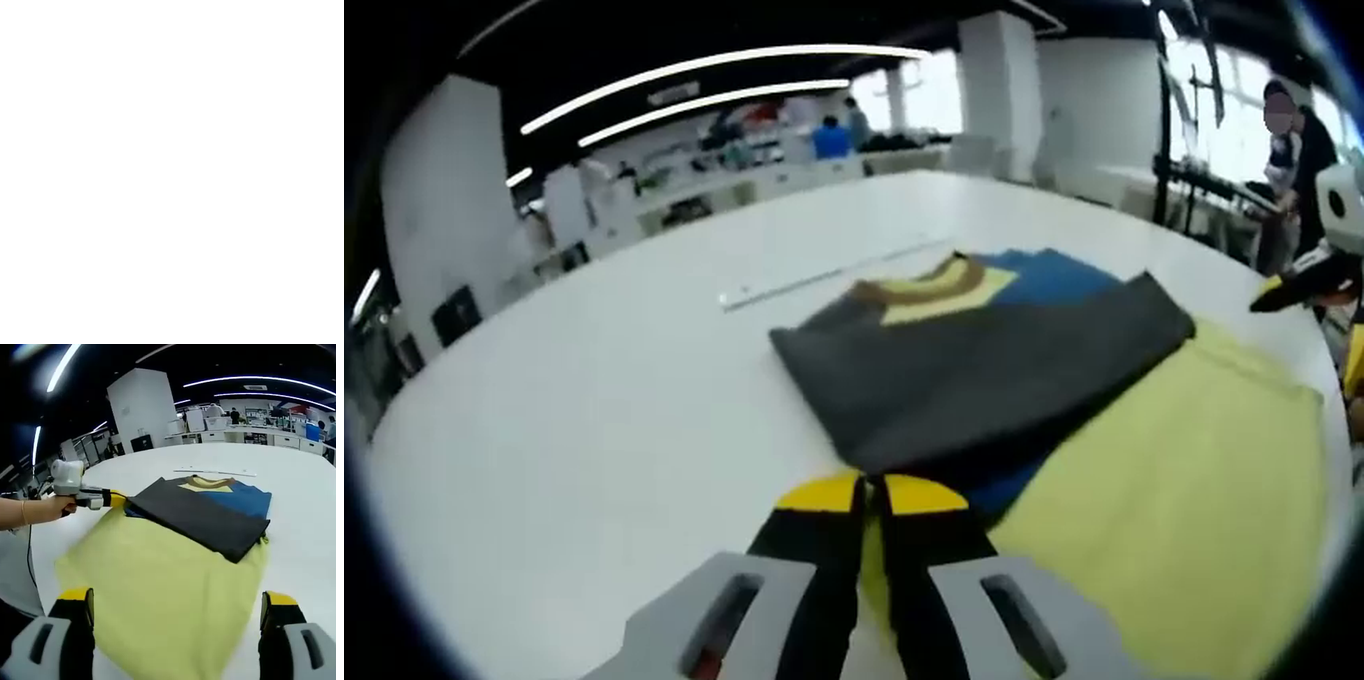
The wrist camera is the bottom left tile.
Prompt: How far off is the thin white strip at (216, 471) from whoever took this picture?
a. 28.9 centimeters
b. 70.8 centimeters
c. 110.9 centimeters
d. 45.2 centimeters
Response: d. 45.2 centimeters

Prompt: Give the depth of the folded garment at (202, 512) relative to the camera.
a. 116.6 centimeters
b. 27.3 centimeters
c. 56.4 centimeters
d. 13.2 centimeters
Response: b. 27.3 centimeters

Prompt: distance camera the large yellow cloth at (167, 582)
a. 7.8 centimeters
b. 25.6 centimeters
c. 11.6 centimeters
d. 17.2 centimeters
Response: d. 17.2 centimeters

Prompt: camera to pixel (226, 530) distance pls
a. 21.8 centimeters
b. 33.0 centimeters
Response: a. 21.8 centimeters

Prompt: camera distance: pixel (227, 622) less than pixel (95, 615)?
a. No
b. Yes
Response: b. Yes

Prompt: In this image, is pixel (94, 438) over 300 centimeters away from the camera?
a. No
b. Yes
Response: b. Yes

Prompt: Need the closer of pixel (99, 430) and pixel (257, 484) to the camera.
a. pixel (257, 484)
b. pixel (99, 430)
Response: a. pixel (257, 484)

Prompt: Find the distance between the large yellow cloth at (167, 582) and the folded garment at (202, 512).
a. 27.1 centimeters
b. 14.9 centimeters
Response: b. 14.9 centimeters

